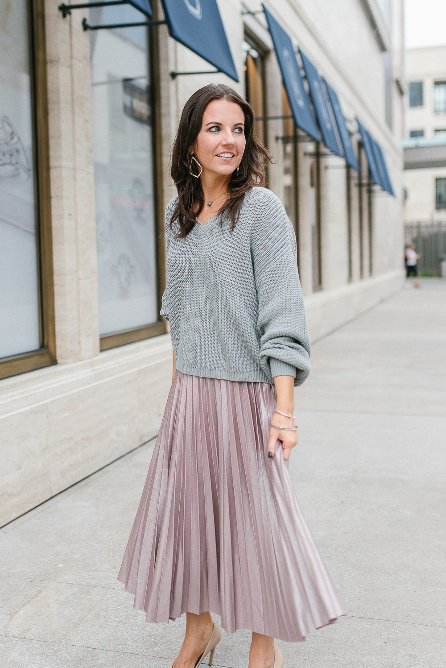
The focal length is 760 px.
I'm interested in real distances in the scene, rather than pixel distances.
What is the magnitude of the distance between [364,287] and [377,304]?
2.91 m

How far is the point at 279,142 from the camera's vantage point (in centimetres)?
1165

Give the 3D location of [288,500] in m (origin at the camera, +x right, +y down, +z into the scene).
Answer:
(0.20, 0.52, 2.39)

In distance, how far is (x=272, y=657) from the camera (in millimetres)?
2469

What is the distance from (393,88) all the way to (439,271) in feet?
51.2

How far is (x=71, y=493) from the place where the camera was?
471 cm

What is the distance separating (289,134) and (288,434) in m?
11.4

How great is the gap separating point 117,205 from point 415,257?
88.2 feet

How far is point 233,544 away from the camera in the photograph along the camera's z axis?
2.46 meters

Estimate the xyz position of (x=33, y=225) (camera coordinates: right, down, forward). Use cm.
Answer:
(-125, -72, 497)

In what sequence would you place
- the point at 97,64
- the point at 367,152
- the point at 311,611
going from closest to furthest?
1. the point at 311,611
2. the point at 97,64
3. the point at 367,152

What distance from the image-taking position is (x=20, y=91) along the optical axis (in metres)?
4.80

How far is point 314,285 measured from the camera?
47.0 ft

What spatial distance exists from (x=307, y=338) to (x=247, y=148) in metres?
0.67

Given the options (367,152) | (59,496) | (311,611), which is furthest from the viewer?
(367,152)

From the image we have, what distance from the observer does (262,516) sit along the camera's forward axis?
2389 mm

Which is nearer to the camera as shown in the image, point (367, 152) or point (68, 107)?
point (68, 107)

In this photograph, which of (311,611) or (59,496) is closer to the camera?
(311,611)

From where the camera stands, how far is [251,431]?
2.44 metres

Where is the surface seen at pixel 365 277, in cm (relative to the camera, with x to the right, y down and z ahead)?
(388, -154, 2077)

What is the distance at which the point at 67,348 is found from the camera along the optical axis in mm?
5066

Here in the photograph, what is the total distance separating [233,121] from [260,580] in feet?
4.78
